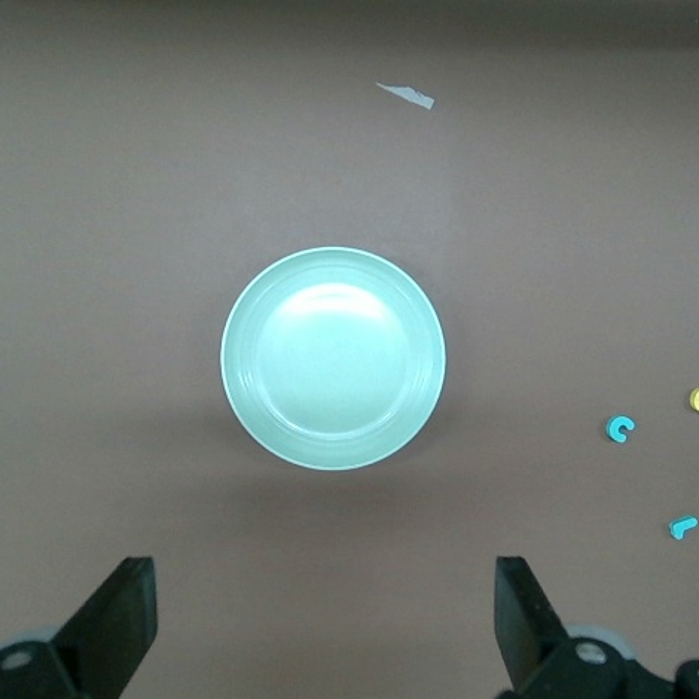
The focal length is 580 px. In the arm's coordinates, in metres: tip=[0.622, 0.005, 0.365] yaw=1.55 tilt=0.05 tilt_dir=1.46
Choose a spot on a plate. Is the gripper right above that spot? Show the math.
Plate: at (333, 341)
Spot straight below the gripper: (332, 383)
Gap right in the image ≈ 0.002 m
Gap up in the image ≈ 0.038 m
Image right, in the arm's axes = (cos(yaw), sin(yaw)) = (cos(1.55), sin(1.55)) = (0.021, 1.000)
Image up, in the arm's axes = (-sin(yaw), cos(yaw)) = (-1.000, 0.021)
Move = gap right × image right + gap up × image up = 0.002 × (0.021, 1.000) + 0.038 × (-1.000, 0.021) = (-0.038, 0.003) m
Goal = tip + move = (0.622, 0.005) + (-0.038, 0.003) = (0.584, 0.008) m
Length of the move = √((-0.038)² + 0.003²) = 0.038 m
Lined up (within 0.02 m)? 0.038 ≥ 0.02, so no
